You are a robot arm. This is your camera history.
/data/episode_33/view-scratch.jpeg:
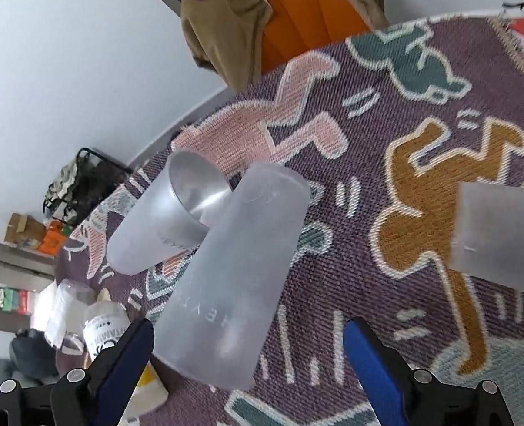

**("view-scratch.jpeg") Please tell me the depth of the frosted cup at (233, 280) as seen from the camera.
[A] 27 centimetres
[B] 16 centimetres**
[B] 16 centimetres

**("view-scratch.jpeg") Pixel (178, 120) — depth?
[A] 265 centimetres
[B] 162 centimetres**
[B] 162 centimetres

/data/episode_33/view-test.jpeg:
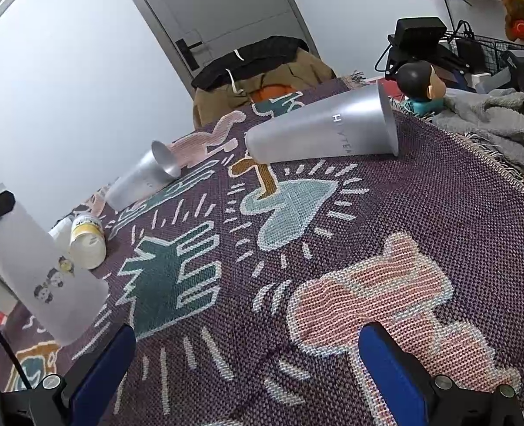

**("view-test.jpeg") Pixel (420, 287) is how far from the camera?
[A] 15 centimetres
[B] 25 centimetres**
[A] 15 centimetres

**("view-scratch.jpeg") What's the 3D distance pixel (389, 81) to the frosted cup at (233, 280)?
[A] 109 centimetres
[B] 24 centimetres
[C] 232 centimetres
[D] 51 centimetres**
[B] 24 centimetres

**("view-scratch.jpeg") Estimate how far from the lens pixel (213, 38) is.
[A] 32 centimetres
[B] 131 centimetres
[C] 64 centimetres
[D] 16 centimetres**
[C] 64 centimetres

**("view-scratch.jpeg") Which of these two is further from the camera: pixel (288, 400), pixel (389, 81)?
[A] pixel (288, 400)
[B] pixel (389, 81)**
[B] pixel (389, 81)

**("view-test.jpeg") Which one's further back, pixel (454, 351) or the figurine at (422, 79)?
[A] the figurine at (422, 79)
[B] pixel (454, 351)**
[A] the figurine at (422, 79)

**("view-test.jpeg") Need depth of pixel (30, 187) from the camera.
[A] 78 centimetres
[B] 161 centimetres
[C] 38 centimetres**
[B] 161 centimetres

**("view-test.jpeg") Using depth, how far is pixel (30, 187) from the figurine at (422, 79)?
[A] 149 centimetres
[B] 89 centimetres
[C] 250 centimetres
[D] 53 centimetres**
[C] 250 centimetres

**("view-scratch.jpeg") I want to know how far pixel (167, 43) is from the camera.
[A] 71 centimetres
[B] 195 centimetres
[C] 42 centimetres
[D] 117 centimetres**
[D] 117 centimetres

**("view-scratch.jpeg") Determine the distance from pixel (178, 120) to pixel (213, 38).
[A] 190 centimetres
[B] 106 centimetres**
[B] 106 centimetres

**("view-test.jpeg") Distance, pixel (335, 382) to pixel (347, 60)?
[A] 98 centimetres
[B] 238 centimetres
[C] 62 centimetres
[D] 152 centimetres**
[D] 152 centimetres

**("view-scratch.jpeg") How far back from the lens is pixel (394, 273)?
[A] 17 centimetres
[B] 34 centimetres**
[A] 17 centimetres

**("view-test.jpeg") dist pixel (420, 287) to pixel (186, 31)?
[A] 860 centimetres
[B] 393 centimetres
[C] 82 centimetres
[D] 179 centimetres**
[D] 179 centimetres

